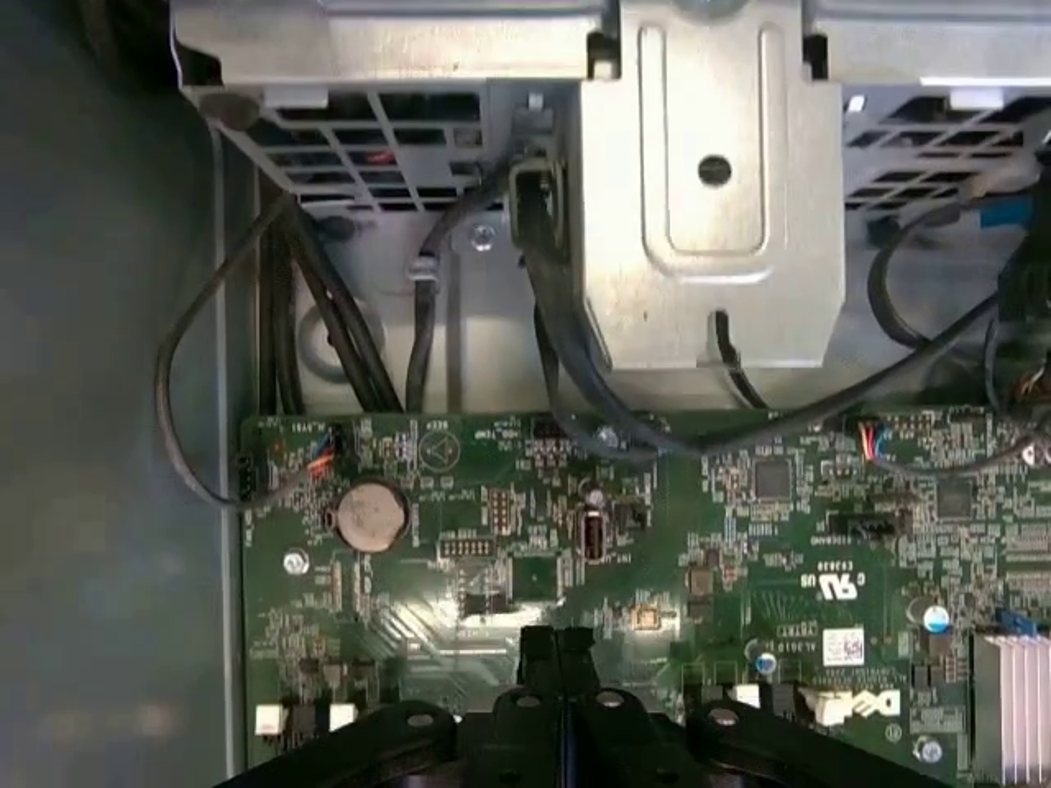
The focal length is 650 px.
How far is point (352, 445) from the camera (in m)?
0.199
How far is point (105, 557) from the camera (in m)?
0.135
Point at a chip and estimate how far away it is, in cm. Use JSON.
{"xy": [772, 471], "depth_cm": 20.3}
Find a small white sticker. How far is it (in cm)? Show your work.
Position in the image: (841, 644)
Opposite edges: (823, 646), (864, 646)
Span in the image = 864 - 823 = 41 px
Physical span ≈ 1.3 cm
Distance = focal length × physical span / span in the image = 650 × 1.3 / 41 = 20.6 cm
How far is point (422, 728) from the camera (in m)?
0.104
